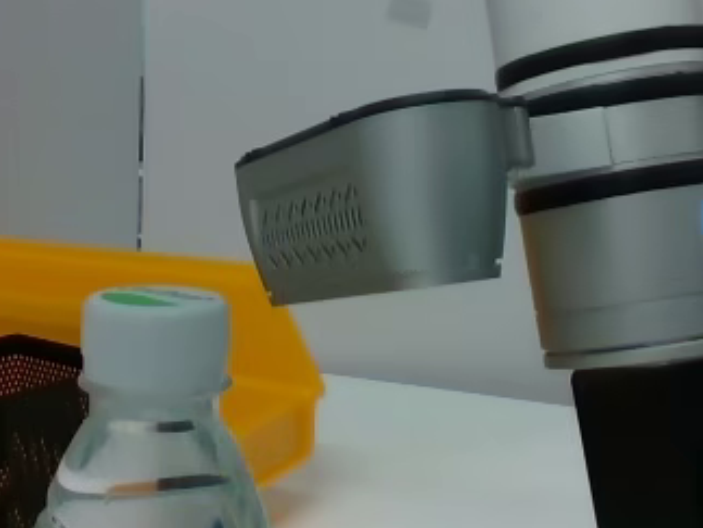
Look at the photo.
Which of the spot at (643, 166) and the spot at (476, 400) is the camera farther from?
spot at (476, 400)
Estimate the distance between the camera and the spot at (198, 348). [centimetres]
27.1
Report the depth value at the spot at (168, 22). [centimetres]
95.5
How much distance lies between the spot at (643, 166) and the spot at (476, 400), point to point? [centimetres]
55.6
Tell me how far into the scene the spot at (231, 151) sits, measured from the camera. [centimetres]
96.0
